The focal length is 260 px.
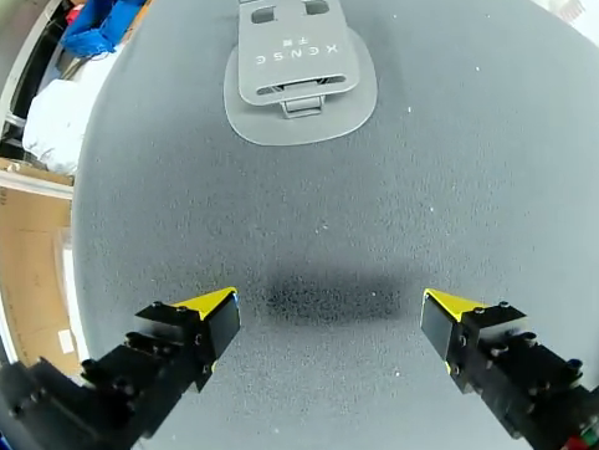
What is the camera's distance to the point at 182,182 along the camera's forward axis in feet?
0.415

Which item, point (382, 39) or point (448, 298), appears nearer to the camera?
point (448, 298)

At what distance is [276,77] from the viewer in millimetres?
107

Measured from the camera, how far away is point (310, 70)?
10.6cm

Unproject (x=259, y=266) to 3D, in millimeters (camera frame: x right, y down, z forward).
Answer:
(-19, 20, 122)

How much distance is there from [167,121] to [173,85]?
0.024 meters

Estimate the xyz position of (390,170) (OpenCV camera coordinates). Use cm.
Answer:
(4.3, -2.6, 11.8)

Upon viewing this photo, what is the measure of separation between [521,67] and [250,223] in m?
0.208

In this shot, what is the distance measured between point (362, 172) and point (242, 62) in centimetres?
8.1

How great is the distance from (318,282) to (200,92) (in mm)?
119

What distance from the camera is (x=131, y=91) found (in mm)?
132

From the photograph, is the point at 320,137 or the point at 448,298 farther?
the point at 320,137

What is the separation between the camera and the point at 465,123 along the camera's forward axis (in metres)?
0.114

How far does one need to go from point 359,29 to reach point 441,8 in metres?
0.072

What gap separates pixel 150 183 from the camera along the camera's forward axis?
12.8 centimetres

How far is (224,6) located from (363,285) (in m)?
0.195

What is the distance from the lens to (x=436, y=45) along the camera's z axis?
0.379 ft

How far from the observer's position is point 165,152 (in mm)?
128

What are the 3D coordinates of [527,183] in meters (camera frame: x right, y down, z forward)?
(0.133, -0.021, 0.110)

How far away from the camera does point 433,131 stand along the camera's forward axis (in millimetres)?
116

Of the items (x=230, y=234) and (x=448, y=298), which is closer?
(x=448, y=298)
